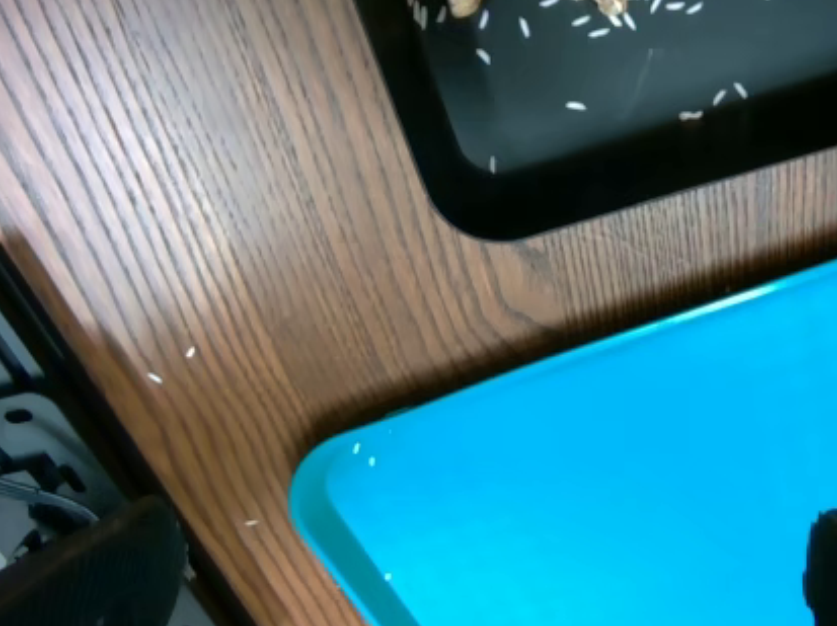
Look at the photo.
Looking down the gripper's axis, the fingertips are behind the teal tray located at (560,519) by 178 millimetres.
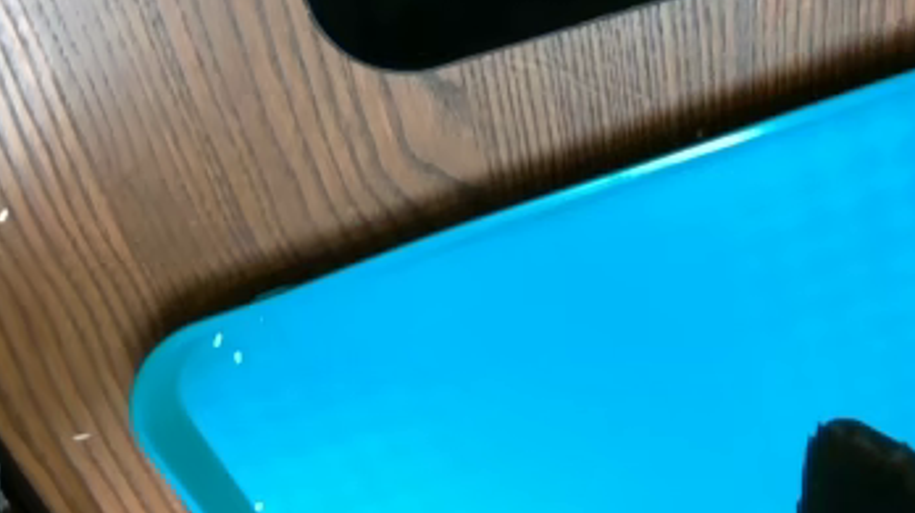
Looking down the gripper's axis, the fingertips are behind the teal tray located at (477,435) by 178 millimetres.
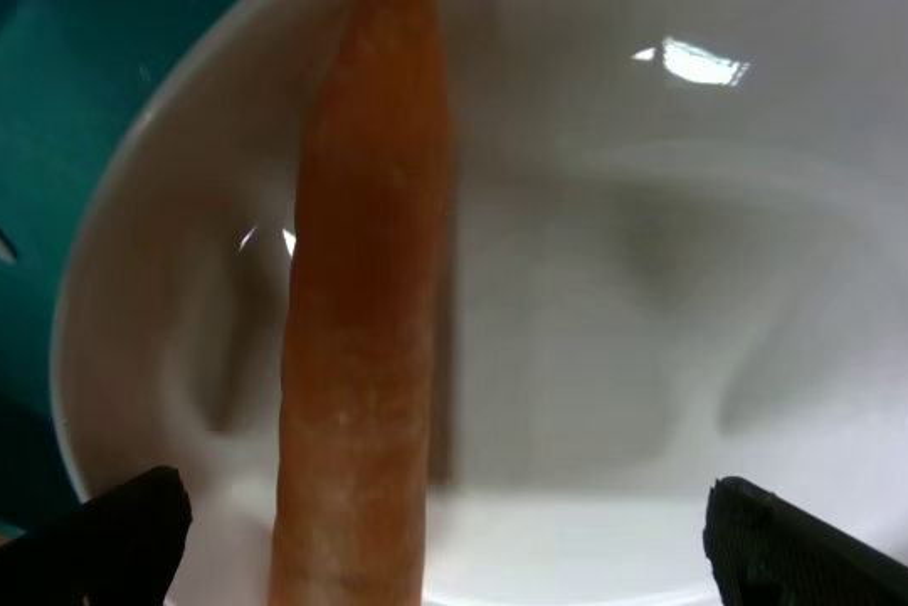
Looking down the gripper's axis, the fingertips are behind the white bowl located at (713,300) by 13 millimetres.
